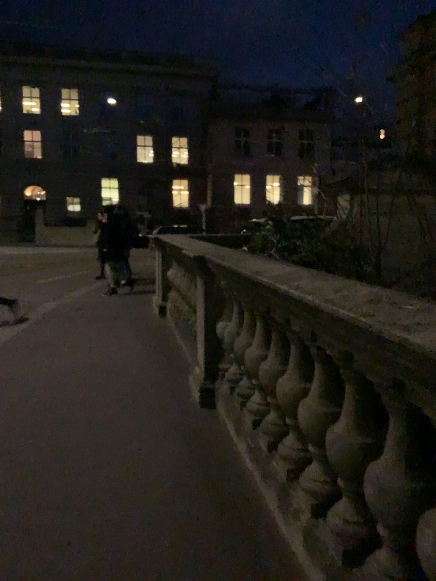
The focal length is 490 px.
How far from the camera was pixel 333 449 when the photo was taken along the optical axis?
5.13 feet

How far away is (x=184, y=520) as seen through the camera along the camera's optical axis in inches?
81.5

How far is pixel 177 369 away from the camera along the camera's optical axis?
4.05 meters

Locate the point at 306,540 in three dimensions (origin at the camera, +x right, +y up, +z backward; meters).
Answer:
(0.33, -0.94, -1.78)

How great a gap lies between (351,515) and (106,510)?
1.12m

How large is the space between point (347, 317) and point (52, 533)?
159 centimetres

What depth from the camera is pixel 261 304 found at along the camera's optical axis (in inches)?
93.5

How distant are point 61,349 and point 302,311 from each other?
3.50m

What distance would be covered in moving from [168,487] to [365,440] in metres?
1.16

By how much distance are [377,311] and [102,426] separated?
2261 millimetres

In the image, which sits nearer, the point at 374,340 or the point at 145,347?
the point at 374,340

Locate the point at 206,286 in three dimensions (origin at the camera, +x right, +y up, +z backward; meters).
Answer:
(-0.08, -0.01, -3.51)

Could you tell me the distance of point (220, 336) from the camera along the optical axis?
3328mm

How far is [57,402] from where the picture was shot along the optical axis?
11.2ft

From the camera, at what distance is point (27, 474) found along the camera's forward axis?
2.45 m

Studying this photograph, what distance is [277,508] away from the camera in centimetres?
201

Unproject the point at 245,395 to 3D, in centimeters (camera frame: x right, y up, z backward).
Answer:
(16, -63, -275)

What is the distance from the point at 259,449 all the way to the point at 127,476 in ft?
2.19

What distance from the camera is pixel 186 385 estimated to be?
12.1 ft
